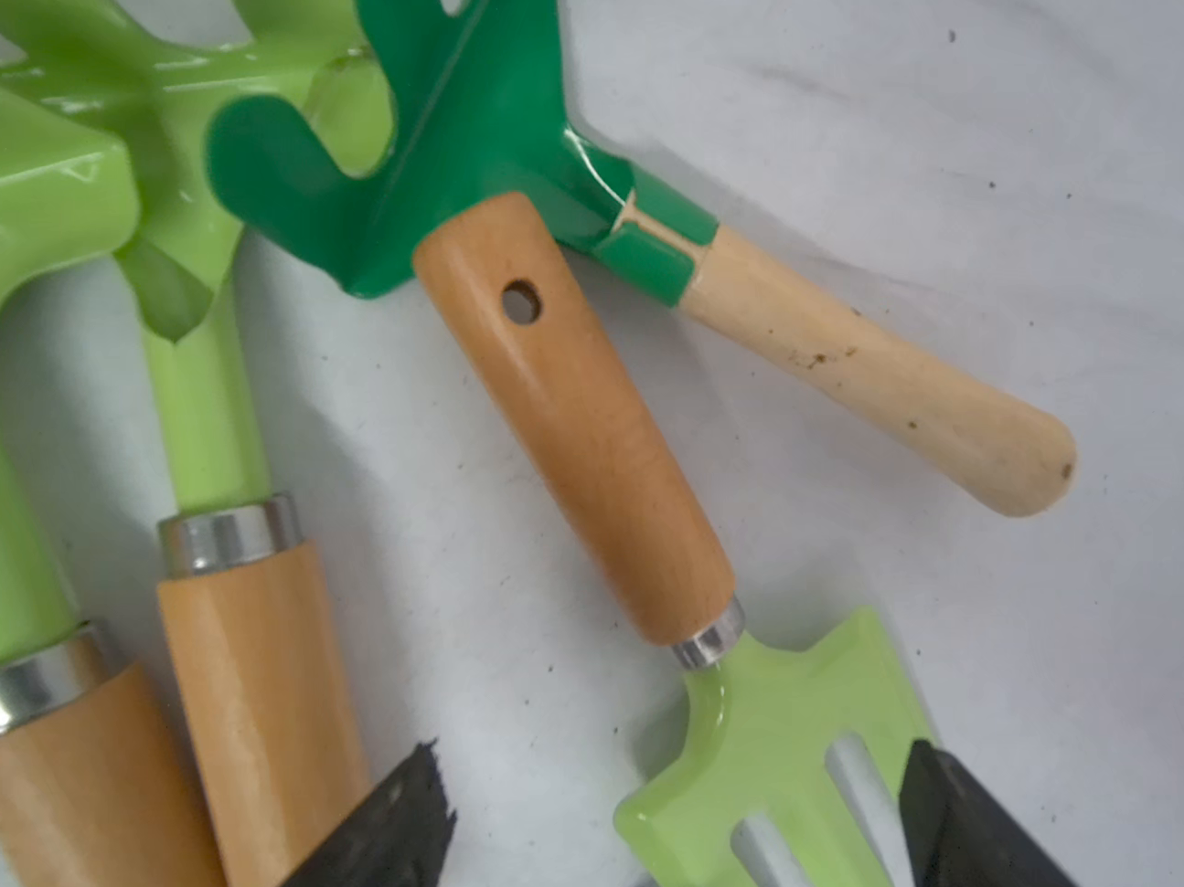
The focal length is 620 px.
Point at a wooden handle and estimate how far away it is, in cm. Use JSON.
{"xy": [549, 365], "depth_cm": 10.3}
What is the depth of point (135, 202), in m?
0.093
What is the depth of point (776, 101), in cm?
13.4
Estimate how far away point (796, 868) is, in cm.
14.9
